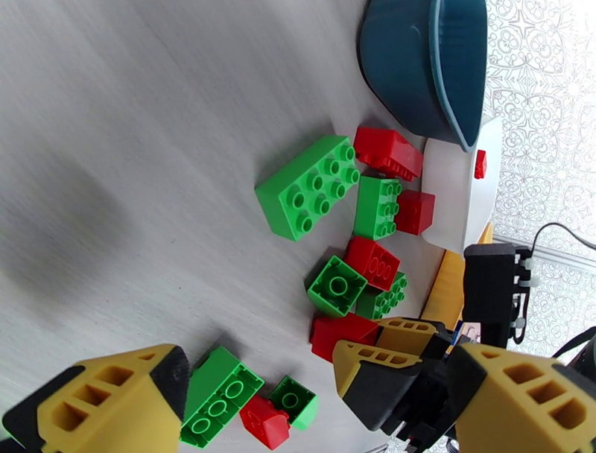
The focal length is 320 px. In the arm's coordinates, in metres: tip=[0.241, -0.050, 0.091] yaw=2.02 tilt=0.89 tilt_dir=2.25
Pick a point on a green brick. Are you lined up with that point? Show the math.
Green brick: pixel (301, 194)
Spot straight below the gripper: (180, 286)
Offset right in the picture ≈ 0.064 m
Offset up in the picture ≈ 0.038 m
Picture right, in the arm's axes = (cos(yaw), sin(yaw)) = (cos(2.02), sin(2.02)) = (-0.434, 0.901)
Picture up, in the arm's axes = (-sin(yaw), cos(yaw)) = (-0.901, -0.434)
Move = offset right × picture right + offset up × picture up = 0.064 × (-0.434, 0.901) + 0.038 × (-0.901, -0.434) = (-0.062, 0.041) m
Goal = tip + move = (0.241, -0.050) + (-0.062, 0.041) = (0.179, -0.009) m
Distance to move = √((-0.062)² + 0.041²) = 0.074 m
Lined up (within 0.02 m)? 0.074 ≥ 0.02, so no
